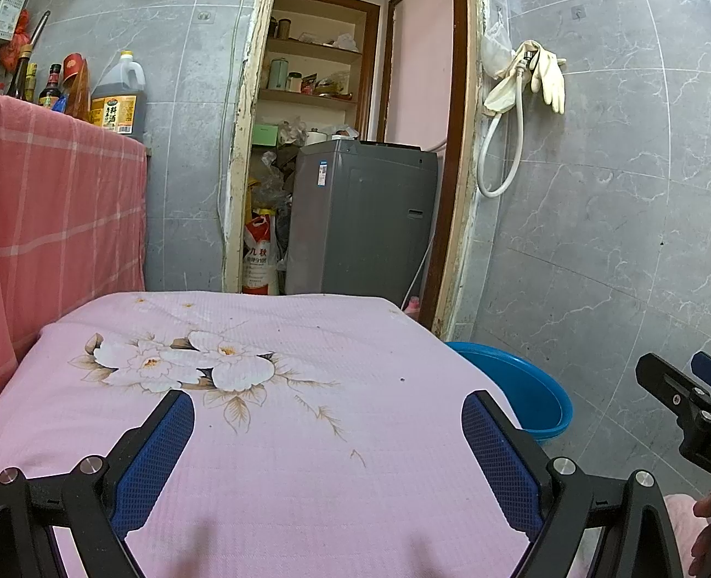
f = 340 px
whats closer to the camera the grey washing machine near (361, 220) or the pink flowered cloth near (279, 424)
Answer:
the pink flowered cloth
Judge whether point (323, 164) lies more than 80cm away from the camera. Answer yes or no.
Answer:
yes
